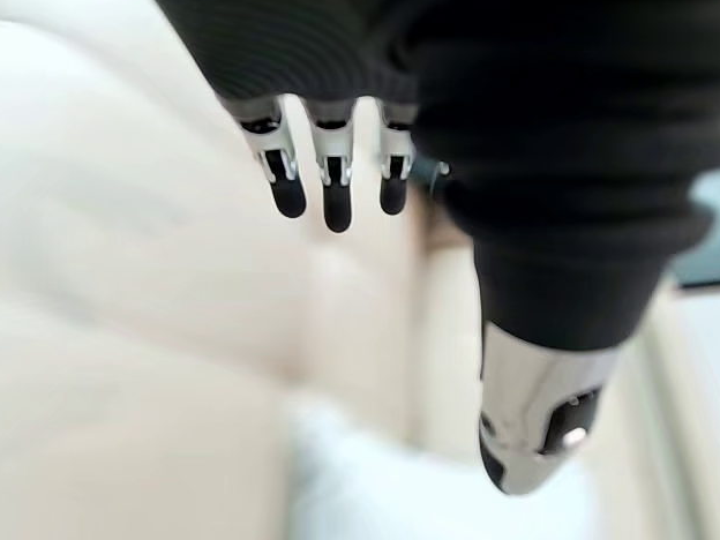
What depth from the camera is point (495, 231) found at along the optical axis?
52 millimetres

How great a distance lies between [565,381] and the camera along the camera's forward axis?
0.062 metres

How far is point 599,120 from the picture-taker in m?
0.042

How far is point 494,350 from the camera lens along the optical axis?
6.6 centimetres

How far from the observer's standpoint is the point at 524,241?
5.1cm

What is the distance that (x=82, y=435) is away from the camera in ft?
0.500

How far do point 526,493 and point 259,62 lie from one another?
0.411 feet

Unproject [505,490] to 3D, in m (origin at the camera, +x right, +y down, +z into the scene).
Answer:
(0.041, 0.062, 0.095)

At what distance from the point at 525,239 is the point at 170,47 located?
0.872ft

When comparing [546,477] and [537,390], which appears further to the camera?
[546,477]

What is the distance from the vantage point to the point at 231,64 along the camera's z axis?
0.071 meters

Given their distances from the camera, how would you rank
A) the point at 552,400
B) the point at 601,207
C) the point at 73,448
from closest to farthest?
the point at 601,207
the point at 552,400
the point at 73,448

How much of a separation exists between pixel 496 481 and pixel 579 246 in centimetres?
8.2

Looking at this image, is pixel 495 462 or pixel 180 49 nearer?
pixel 495 462

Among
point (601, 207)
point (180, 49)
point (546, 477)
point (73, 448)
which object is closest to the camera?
point (601, 207)

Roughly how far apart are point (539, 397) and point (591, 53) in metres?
0.057

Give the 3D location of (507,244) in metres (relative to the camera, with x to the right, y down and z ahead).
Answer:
(0.022, -0.004, 0.052)

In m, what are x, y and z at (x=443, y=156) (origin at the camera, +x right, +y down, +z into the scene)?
(0.013, -0.018, 0.055)

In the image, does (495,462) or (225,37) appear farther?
(495,462)

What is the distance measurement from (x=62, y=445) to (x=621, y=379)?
0.645 meters

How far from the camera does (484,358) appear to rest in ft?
0.236

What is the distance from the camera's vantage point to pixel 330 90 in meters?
0.070
